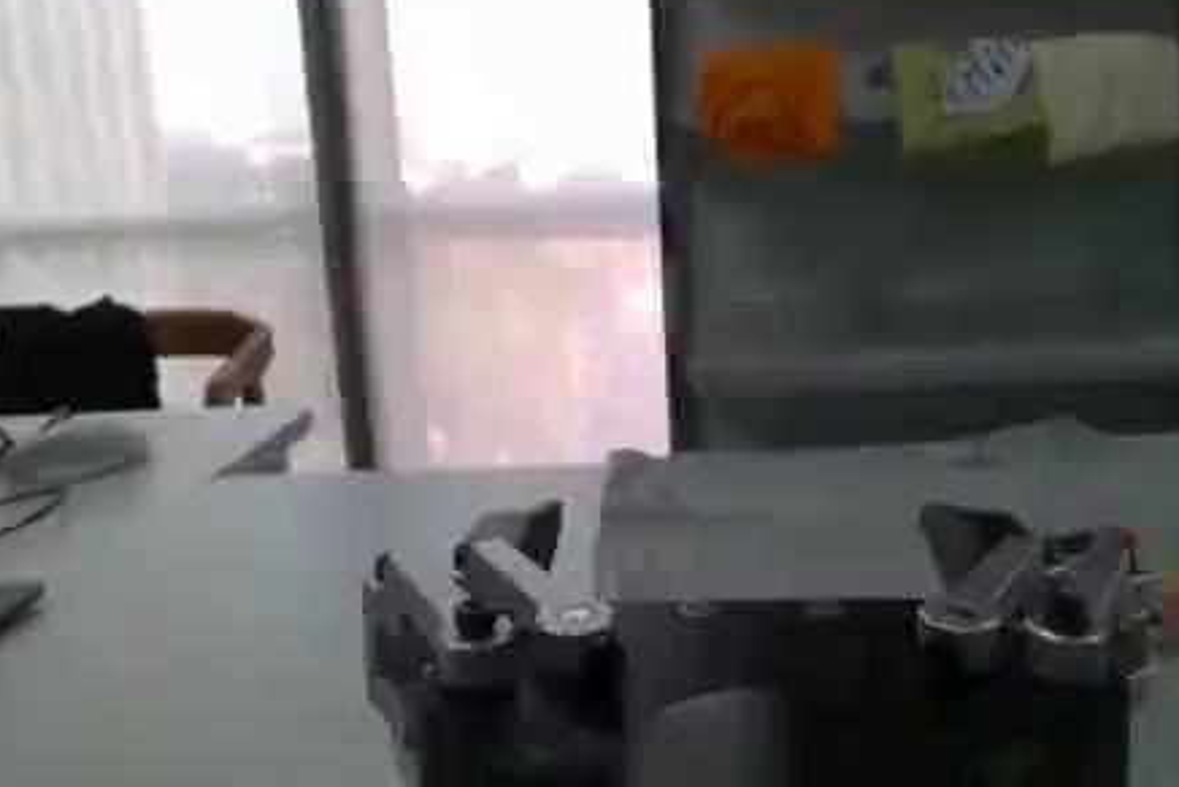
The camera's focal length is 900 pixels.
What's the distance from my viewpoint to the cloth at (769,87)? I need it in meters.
approximately 1.167 meters

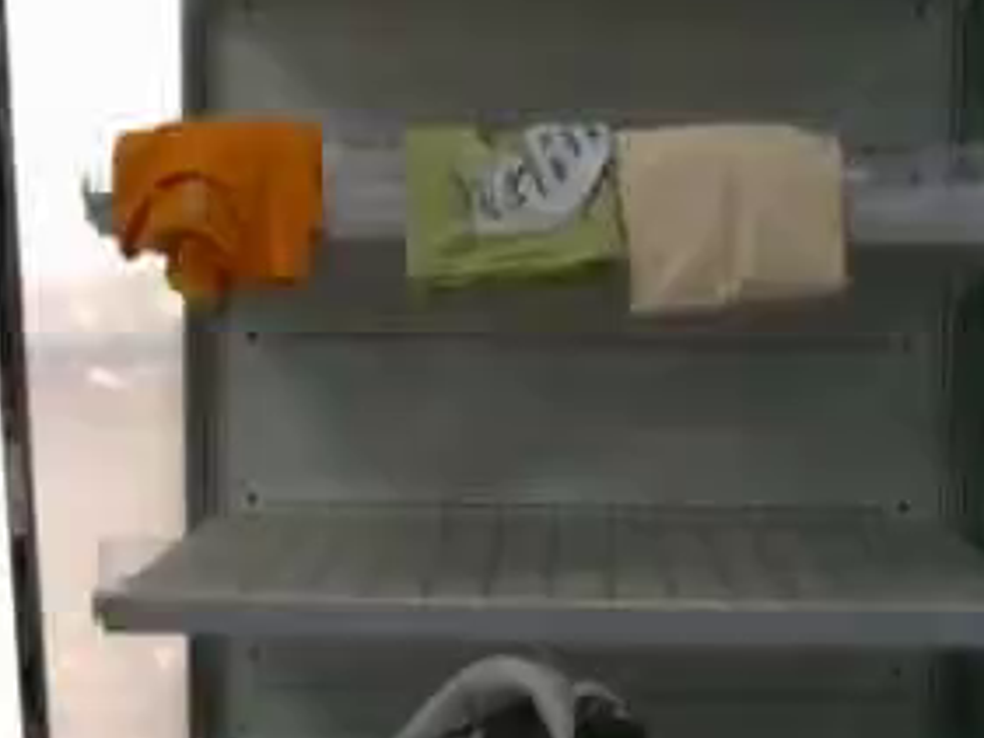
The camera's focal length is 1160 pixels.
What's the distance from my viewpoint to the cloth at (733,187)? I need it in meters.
approximately 0.999 meters

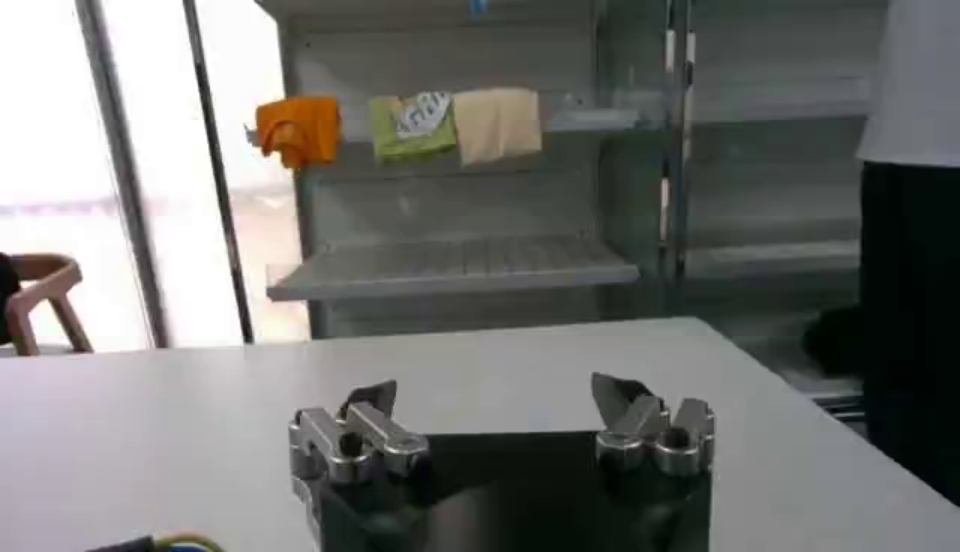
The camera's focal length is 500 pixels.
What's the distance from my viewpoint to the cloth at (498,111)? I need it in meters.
approximately 1.113 meters

